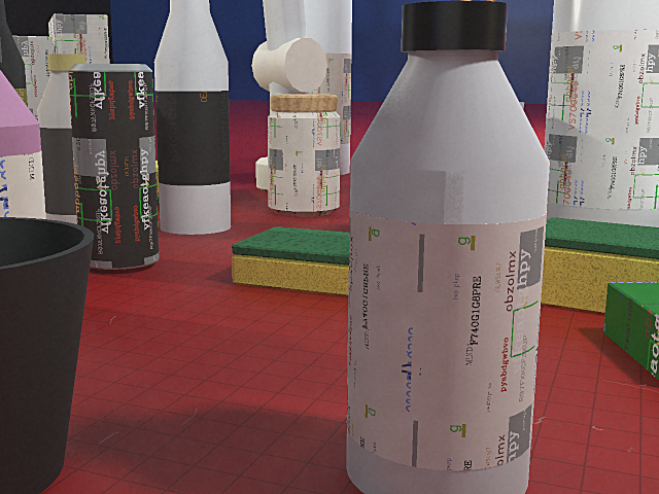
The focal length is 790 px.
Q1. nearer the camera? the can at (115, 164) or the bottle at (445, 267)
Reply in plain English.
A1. The bottle.

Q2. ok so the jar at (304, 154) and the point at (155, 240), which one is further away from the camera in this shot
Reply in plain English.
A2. The more distant is the jar at (304, 154).

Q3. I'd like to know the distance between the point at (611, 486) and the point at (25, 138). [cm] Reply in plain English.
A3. They're about 31.3 cm apart.

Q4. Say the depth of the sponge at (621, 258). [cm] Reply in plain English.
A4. 42.5 cm from the camera.

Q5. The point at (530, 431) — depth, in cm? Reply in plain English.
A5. It's roughly 24.7 cm from the lens.

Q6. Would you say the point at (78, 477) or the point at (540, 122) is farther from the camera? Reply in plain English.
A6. The point at (540, 122) is more distant.

